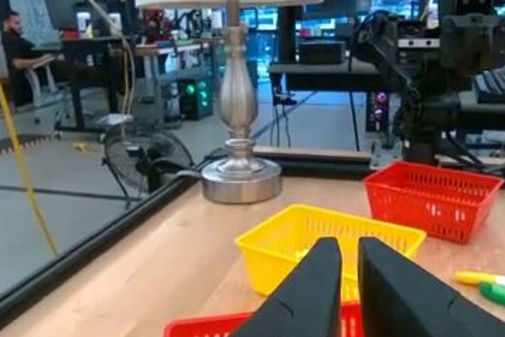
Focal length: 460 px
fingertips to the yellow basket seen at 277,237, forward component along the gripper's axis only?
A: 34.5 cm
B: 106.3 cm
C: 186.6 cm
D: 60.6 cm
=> A: 34.5 cm
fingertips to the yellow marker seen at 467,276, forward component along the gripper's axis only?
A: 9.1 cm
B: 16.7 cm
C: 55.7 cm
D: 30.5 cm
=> D: 30.5 cm
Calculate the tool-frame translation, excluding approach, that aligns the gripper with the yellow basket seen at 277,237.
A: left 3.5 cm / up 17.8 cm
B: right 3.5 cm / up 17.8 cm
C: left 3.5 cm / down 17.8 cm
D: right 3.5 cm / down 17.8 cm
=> C: left 3.5 cm / down 17.8 cm
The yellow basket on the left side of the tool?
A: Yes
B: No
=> A: Yes
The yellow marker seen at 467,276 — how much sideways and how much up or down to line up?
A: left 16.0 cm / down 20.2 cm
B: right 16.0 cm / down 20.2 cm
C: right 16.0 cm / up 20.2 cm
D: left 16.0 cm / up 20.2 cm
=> B: right 16.0 cm / down 20.2 cm
